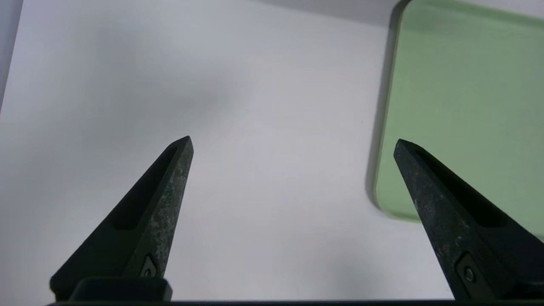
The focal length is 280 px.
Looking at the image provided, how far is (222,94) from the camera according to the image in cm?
31.5

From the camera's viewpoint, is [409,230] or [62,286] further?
[409,230]

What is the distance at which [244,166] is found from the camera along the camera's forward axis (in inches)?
12.34

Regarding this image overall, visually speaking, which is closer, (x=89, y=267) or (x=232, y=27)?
(x=89, y=267)

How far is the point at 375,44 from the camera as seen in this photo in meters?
0.329

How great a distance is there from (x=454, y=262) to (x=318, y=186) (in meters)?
0.235

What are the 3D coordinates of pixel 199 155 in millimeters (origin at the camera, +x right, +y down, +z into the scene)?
(-82, 1, 311)

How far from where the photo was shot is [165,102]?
1.019 feet

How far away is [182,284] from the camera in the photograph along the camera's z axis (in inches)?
11.96

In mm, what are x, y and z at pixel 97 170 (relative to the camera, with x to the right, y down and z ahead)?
(-194, 18, 302)

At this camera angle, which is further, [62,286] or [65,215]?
[65,215]

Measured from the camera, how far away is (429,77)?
0.330 m

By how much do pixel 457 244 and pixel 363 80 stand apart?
27.6 cm

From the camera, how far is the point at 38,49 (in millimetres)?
304

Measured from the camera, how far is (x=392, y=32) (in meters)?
0.331

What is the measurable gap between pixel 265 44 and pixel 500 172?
324 millimetres

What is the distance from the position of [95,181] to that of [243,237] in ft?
0.578

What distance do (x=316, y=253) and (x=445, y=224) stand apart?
24.5 cm

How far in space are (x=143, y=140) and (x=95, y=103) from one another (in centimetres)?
6.8

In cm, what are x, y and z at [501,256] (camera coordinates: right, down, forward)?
(5.6, 2.5, 6.7)

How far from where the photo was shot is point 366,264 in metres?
0.318
